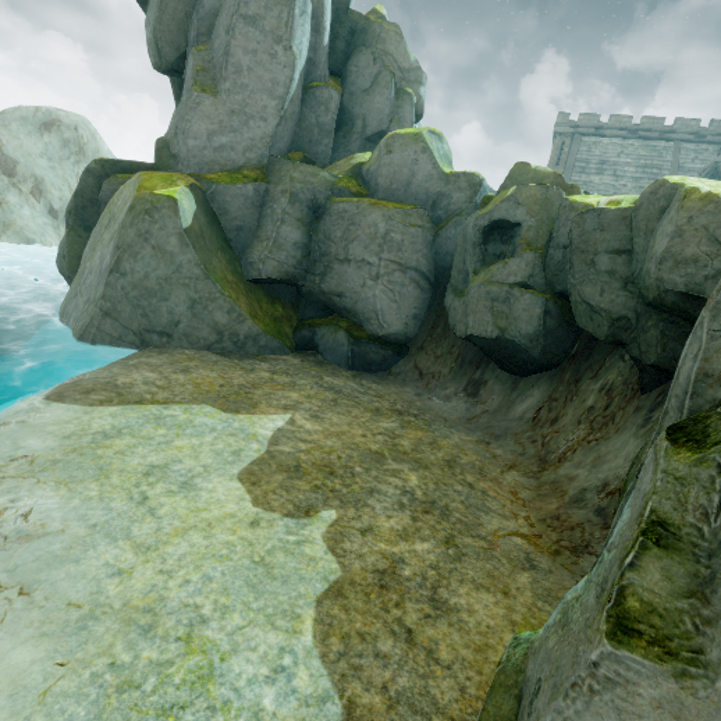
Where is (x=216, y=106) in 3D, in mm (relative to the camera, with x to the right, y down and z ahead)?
(-5411, -9564, 16209)

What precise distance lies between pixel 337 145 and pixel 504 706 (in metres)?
22.7

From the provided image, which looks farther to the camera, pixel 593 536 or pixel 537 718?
pixel 593 536

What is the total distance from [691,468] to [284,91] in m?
19.0

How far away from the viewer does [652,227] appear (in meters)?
7.79

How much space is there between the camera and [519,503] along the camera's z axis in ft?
28.8

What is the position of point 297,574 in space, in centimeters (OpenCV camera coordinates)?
(-82, 274, 588)

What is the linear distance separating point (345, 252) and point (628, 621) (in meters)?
14.9

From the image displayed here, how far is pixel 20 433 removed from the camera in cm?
819

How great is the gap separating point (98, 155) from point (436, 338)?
161 ft

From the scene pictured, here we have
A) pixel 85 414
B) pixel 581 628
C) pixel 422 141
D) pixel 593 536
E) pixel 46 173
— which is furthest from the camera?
pixel 46 173

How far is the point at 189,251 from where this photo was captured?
14.3m

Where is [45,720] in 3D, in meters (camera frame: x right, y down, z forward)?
(-2.58, 2.94, 3.78)

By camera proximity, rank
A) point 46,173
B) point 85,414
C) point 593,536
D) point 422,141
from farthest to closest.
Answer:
point 46,173
point 422,141
point 85,414
point 593,536

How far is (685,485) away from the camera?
1.98 metres

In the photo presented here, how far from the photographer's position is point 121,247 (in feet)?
45.1

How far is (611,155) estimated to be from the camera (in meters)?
45.3

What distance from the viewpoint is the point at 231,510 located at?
6902mm

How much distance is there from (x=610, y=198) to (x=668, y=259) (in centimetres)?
444

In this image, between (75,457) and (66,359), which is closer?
(75,457)

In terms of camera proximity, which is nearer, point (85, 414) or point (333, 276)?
point (85, 414)

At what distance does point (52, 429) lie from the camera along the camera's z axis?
8.39 metres

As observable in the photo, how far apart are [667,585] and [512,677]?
1195 mm
